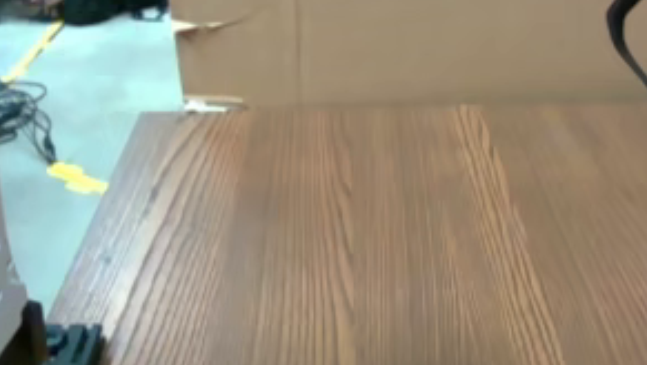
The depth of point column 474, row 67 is 90.3 cm.
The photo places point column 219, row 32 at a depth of 86.9 cm.
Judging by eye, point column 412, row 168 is 79.5 cm from the camera.
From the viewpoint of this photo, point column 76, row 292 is 63.8 cm away.
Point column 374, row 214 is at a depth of 72.4 cm.
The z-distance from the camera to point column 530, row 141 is 83.5 cm.
